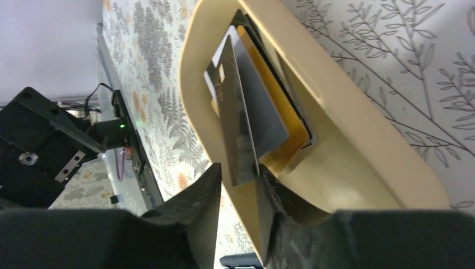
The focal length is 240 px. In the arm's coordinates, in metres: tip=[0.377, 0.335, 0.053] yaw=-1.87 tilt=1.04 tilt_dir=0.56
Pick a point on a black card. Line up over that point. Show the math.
Black card: pixel (238, 129)
Spot straight below the gripper: (238, 167)
Gap right in the picture ~ -0.002 m
Gap up in the picture ~ 0.022 m
Picture right, in the arm's axes = (cos(yaw), sin(yaw)) = (cos(-1.87), sin(-1.87)) = (-0.295, -0.956)
Picture up, in the arm's axes = (-sin(yaw), cos(yaw)) = (0.956, -0.295)
Move = gap right * picture right + gap up * picture up = -0.002 * (-0.295, -0.956) + 0.022 * (0.956, -0.295) = (0.022, -0.005) m
New position = tip + move = (0.377, 0.335) + (0.022, -0.005) = (0.399, 0.330) m
Length of the move = sqrt(0.022**2 + (-0.005)**2) = 0.023 m
Lined up before moving (within 0.02 m)? 0.023 >= 0.02, so no
